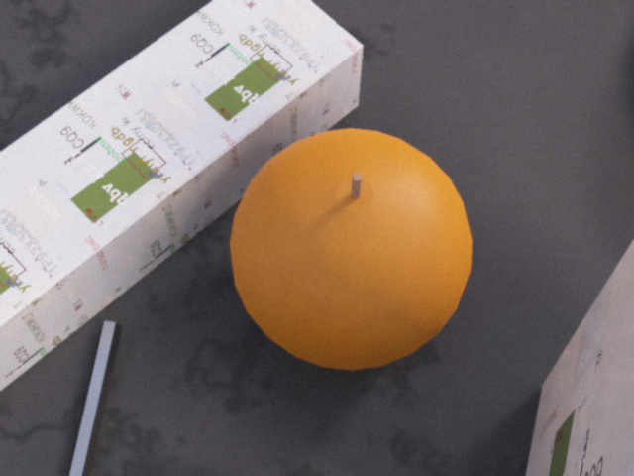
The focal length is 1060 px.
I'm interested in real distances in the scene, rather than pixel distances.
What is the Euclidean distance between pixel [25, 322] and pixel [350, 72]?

131 millimeters

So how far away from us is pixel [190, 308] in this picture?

339 millimeters

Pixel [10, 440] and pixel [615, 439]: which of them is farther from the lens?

pixel [10, 440]

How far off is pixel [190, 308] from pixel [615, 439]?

167 millimeters

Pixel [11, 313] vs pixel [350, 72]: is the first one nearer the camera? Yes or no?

yes

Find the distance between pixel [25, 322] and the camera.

306 millimeters

